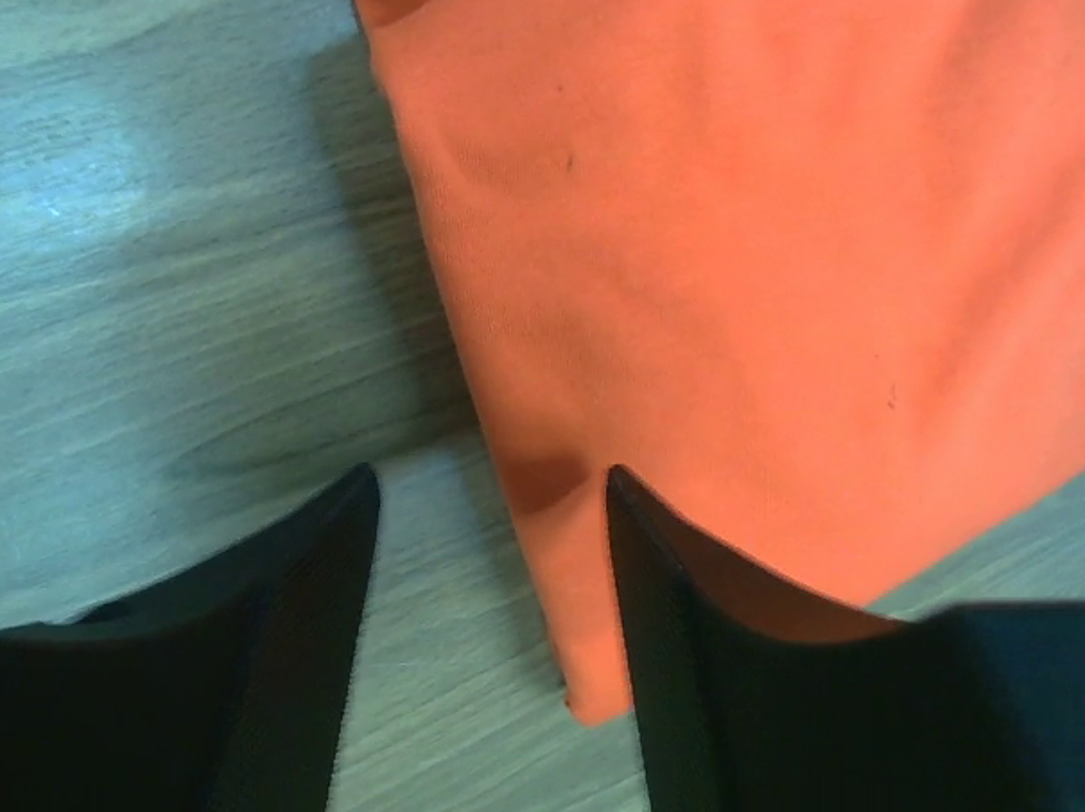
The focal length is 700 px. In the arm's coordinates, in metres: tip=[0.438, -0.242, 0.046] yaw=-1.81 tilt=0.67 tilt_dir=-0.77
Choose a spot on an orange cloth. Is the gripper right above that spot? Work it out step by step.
Orange cloth: at (754, 203)
Going straight down, the gripper lands at: (453, 438)
Gap right in the image ≈ 0.056 m
Gap up in the image ≈ 0.056 m
Image right, in the arm's axes = (cos(yaw), sin(yaw)) = (cos(-1.81), sin(-1.81)) = (-0.237, -0.972)
Image up, in the arm's axes = (-sin(yaw), cos(yaw)) = (0.972, -0.237)
Move = gap right · image right + gap up · image up = 0.056 · (-0.237, -0.972) + 0.056 · (0.972, -0.237) = (0.041, -0.068) m
New position = tip + move = (0.438, -0.242) + (0.041, -0.068) = (0.479, -0.310) m
Length of the move = √(0.041² + (-0.068)²) = 0.079 m
Lined up (within 0.02 m)? 0.079 ≥ 0.02, so no
